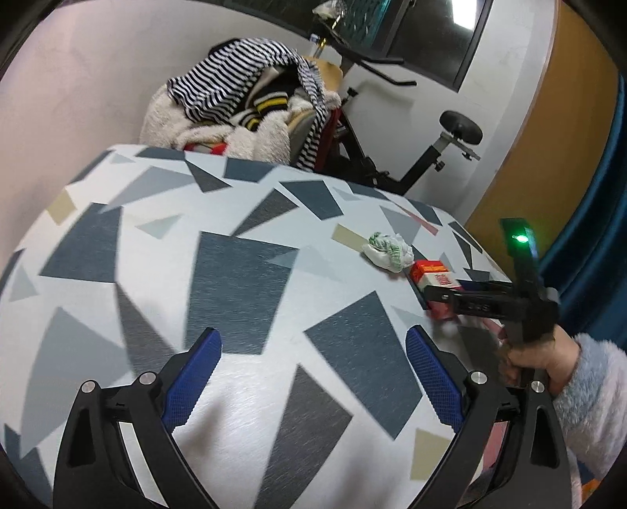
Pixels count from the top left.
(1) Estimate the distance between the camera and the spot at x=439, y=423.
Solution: Roughly 16.6 centimetres.
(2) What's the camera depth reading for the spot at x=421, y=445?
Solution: Roughly 14.7 centimetres.
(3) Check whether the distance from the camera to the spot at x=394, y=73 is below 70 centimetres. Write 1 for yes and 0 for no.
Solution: 0
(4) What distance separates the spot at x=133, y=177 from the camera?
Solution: Roughly 29.2 centimetres.
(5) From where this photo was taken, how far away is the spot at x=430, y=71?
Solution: Roughly 91.8 centimetres.
